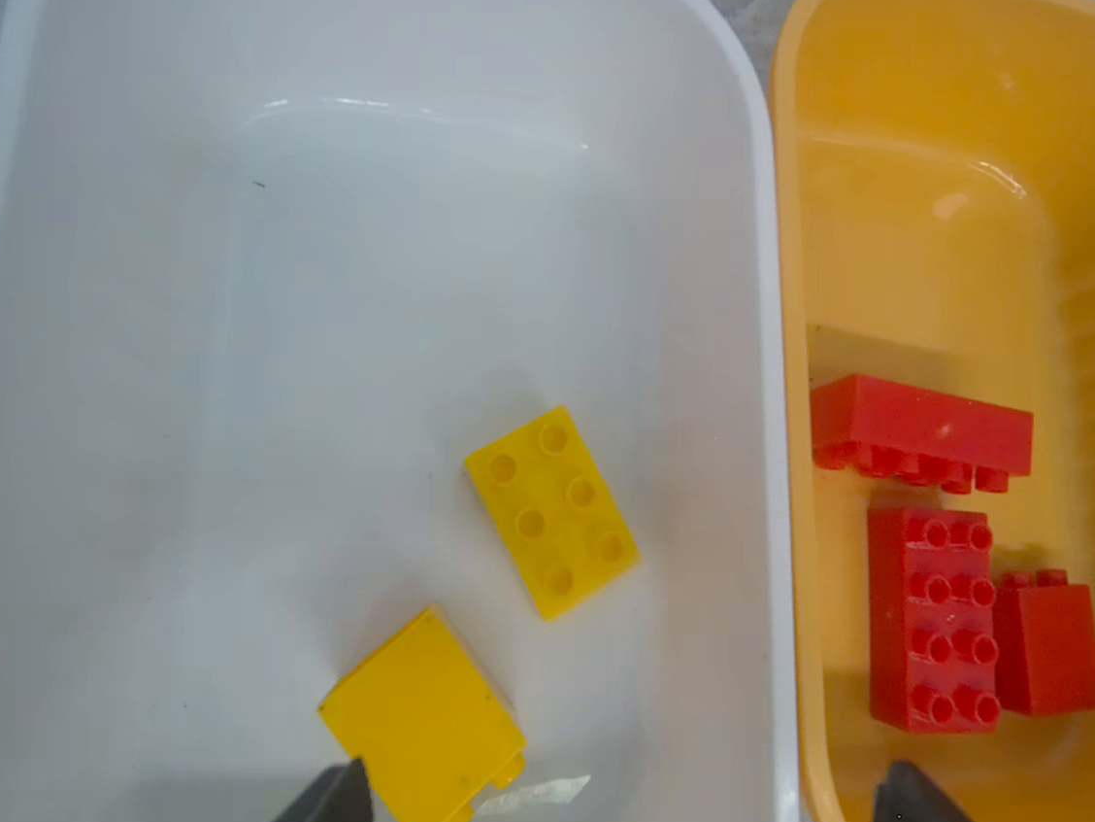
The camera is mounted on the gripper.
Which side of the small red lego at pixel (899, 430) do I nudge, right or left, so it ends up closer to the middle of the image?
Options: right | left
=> right
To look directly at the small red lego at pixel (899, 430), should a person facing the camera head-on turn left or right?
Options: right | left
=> left
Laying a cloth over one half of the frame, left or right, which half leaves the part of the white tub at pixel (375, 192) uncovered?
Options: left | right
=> right
